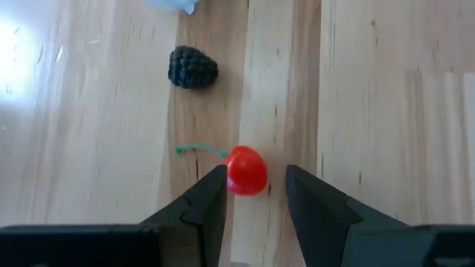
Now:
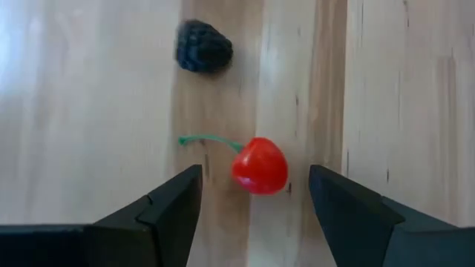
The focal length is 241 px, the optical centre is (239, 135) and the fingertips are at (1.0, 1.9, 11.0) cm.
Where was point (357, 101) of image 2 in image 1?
[330, 111]
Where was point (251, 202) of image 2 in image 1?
[235, 203]
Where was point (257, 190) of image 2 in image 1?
[241, 193]
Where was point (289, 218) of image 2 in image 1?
[269, 217]
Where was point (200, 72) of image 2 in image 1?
[190, 88]
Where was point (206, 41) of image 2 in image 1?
[193, 64]
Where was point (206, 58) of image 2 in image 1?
[194, 78]
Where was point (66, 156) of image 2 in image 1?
[82, 165]
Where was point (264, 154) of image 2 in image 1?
[246, 161]
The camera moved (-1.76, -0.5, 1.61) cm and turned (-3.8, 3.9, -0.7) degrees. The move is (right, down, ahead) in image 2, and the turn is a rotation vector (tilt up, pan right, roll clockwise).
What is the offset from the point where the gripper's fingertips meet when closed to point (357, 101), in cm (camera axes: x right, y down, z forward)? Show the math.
Match in image 1: (330, 111)
Lens distortion: small
Corrected for the turn = (330, 111) rotated by (3.8, -3.9, 0.7) degrees = (313, 96)
Parallax in x = 313 - 357 = -44 px
Pixels from centre = 313 - 239 = 74 px
Depth = (focal length · move right - pixels from centre · move ahead) / parallax = (241 · (-1.76) - 74 · 1.61) / (-44) = (-424.16 - 119.14) / (-44) = -543.3 / (-44) = 12.3 cm
Right of the camera = (x - centre x) · depth / focal length = (357 - 239) · 12.3 / 241 = 6.0 cm
Down from the camera = (y - centre y) · depth / focal length = (101 - 135) · 12.3 / 241 = -1.7 cm
From the fingertips = (right, down, depth) - fingertips = (6.0, -1.7, 12.3) - (1.0, 1.9, 11.0) = (5.0, -3.6, 1.3) cm
Between the fingers? no
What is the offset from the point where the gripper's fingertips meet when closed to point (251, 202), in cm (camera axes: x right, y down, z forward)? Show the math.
Match in image 1: (235, 203)
Lens distortion: small
Corrected for the turn = (235, 203) rotated by (3.8, -3.9, 0.7) degrees = (218, 186)
Parallax in x = 218 - 251 = -33 px
Pixels from centre = 218 - 239 = -21 px
Depth = (focal length · move right - pixels from centre · move ahead) / parallax = (241 · (-1.76) - (-21) · 1.61) / (-33) = (-424.16 - (-33.81)) / (-33) = -390.35 / (-33) = 11.8 cm
Right of the camera = (x - centre x) · depth / focal length = (251 - 239) · 11.8 / 241 = 0.6 cm
Down from the camera = (y - centre y) · depth / focal length = (202 - 135) · 11.8 / 241 = 3.3 cm
From the fingertips = (right, down, depth) - fingertips = (0.6, 3.3, 11.8) - (1.0, 1.9, 11.0) = (-0.4, 1.4, 0.8) cm
Between the fingers? maybe
